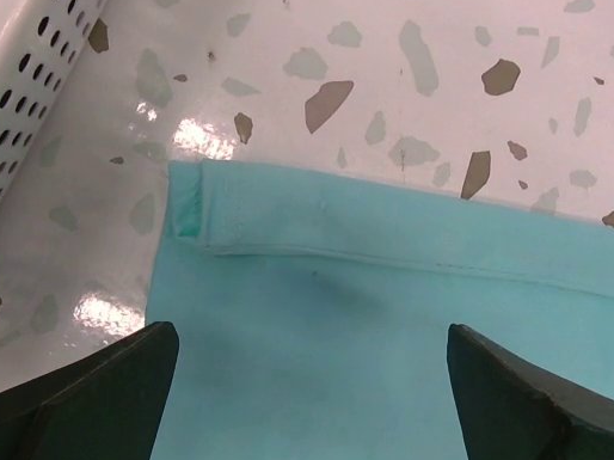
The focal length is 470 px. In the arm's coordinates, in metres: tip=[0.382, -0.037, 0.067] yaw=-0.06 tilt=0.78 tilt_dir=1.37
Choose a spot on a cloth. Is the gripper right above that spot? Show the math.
Cloth: at (311, 289)
Spot straight below the gripper: (298, 305)
Error right in the picture ≈ 0.006 m
Error up in the picture ≈ 0.007 m
Picture right, in the arm's axes = (cos(yaw), sin(yaw)) = (cos(-0.06), sin(-0.06)) = (0.998, -0.060)
Picture up, in the arm's axes = (-sin(yaw), cos(yaw)) = (0.060, 0.998)
Move = error right · picture right + error up · picture up = 0.006 · (0.998, -0.060) + 0.007 · (0.060, 0.998) = (0.006, 0.007) m
Goal = tip + move = (0.382, -0.037) + (0.006, 0.007) = (0.388, -0.030) m
Distance to move = √(0.006² + 0.007²) = 0.009 m
Lined up (within 0.02 m)? 0.009 < 0.02, so yes
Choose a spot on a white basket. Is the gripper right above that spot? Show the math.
White basket: at (16, 50)
Spot straight below the gripper: (298, 305)
Error right in the picture ≈ -0.068 m
Error up in the picture ≈ 0.073 m
Picture right, in the arm's axes = (cos(yaw), sin(yaw)) = (cos(-0.06), sin(-0.06)) = (0.998, -0.060)
Picture up, in the arm's axes = (-sin(yaw), cos(yaw)) = (0.060, 0.998)
Move = error right · picture right + error up · picture up = -0.068 · (0.998, -0.060) + 0.073 · (0.060, 0.998) = (-0.063, 0.077) m
Goal = tip + move = (0.382, -0.037) + (-0.063, 0.077) = (0.319, 0.040) m
Distance to move = √((-0.063)² + 0.077²) = 0.099 m
Lined up (within 0.02 m)? 0.099 ≥ 0.02, so no
